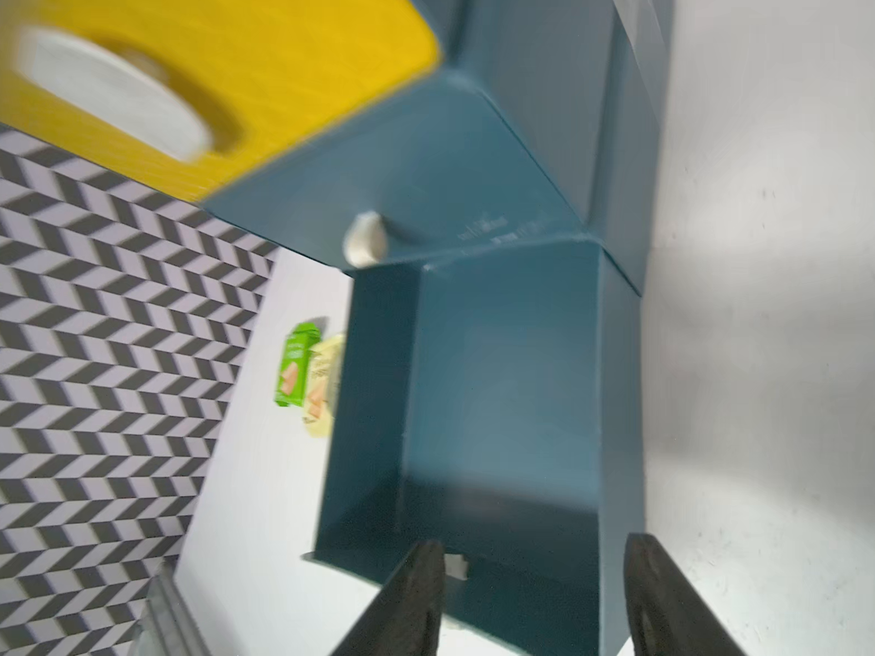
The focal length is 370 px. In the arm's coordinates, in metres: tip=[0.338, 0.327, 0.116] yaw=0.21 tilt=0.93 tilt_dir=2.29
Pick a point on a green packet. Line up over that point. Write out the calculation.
Green packet: at (306, 335)
Going straight down, the gripper lands at: (623, 504)
Gap right in the image ≈ -0.315 m
Gap up in the image ≈ 0.131 m
Image right, in the arm's axes = (cos(yaw), sin(yaw)) = (cos(0.21), sin(0.21)) = (0.978, 0.208)
Image up, in the arm's axes = (-sin(yaw), cos(yaw)) = (-0.208, 0.978)
Move = gap right * image right + gap up * image up = -0.315 * (0.978, 0.208) + 0.131 * (-0.208, 0.978) = (-0.335, 0.063) m
Goal = tip + move = (0.338, 0.327) + (-0.335, 0.063) = (0.003, 0.390) m
Length of the move = sqrt((-0.335)^2 + 0.063^2) = 0.341 m
Already lined up (within 0.02 m)? 0.341 >= 0.02, so no
